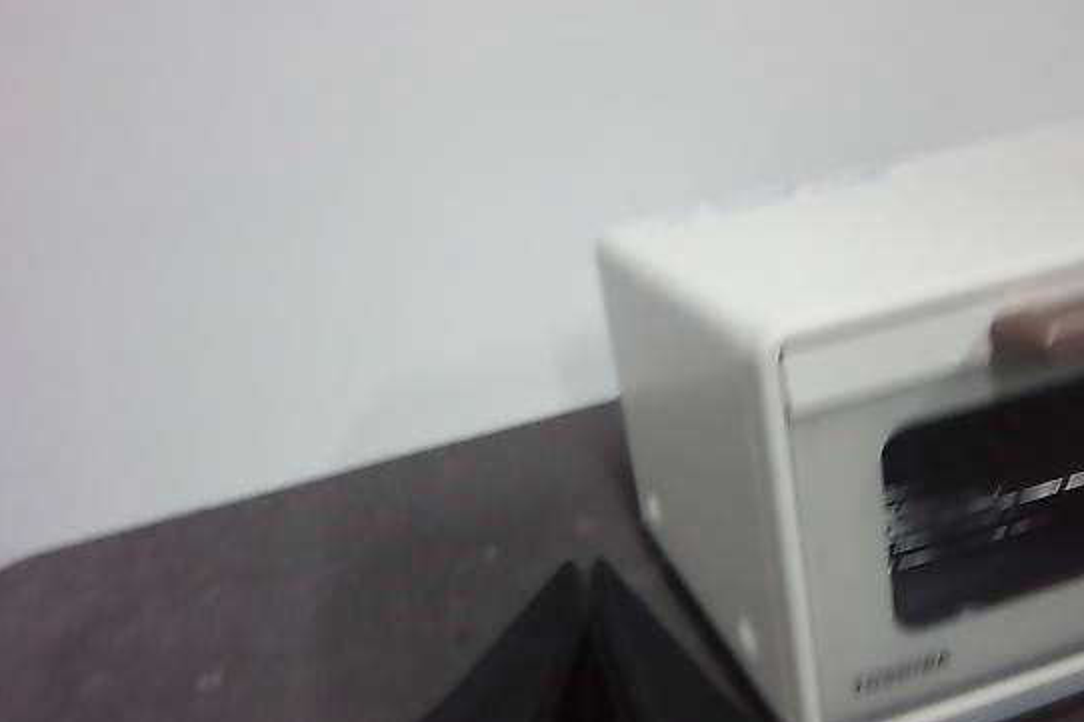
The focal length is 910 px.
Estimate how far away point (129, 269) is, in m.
0.669
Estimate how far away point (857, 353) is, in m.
0.293
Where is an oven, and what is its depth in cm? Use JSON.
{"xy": [733, 429], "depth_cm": 32.7}
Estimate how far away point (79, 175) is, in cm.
64.4
